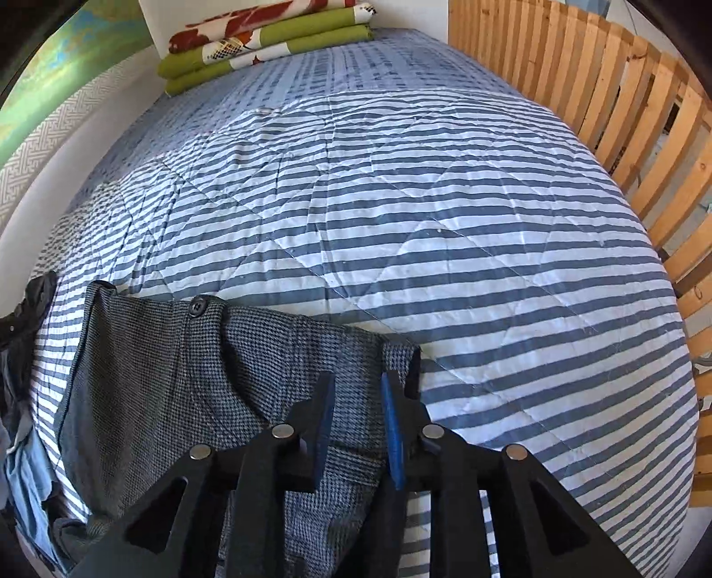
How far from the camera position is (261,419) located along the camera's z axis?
0.510ft

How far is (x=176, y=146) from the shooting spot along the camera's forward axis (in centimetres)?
38.7

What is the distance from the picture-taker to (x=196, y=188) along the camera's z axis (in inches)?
11.40

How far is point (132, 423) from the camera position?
0.16 meters

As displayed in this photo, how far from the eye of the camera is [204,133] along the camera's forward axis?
1.260 feet

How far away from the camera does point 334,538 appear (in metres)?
0.12

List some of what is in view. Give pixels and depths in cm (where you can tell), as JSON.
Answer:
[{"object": "wooden slatted rail", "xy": [623, 110]}, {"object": "pants", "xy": [156, 377], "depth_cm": 17.1}]

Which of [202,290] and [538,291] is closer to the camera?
[538,291]

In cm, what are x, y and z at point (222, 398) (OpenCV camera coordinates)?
(-8.9, 6.1, 16.1)

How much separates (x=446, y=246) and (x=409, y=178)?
0.285 ft

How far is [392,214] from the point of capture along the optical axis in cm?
22.6

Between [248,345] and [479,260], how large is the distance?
181 mm

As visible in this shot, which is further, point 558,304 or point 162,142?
point 162,142

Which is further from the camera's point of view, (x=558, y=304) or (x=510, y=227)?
(x=510, y=227)

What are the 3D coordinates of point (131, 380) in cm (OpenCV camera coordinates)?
(-19.5, 6.4, 17.3)

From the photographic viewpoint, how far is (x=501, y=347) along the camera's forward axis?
0.17m

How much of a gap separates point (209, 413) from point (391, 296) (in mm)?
152

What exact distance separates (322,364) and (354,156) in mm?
226
